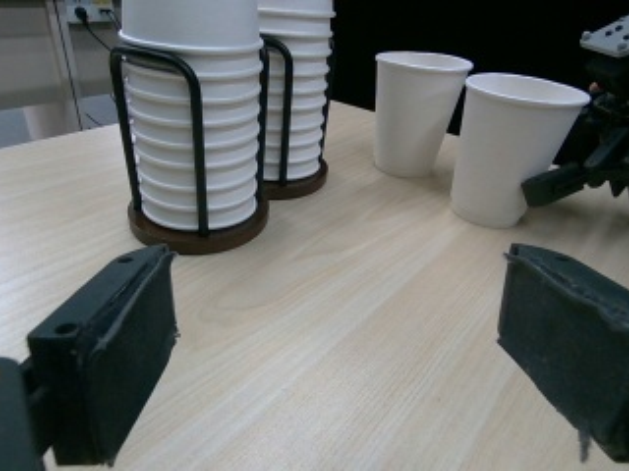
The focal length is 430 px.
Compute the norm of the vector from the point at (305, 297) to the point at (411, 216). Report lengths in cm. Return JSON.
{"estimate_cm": 14.3}

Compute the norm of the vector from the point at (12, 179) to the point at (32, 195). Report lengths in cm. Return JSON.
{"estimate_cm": 4.0}

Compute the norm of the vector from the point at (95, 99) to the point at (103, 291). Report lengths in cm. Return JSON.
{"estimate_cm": 171.5}

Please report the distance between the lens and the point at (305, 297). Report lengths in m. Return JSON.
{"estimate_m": 0.267}

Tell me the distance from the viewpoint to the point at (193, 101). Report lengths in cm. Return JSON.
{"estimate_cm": 24.0}

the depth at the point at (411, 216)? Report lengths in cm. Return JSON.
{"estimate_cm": 36.5}

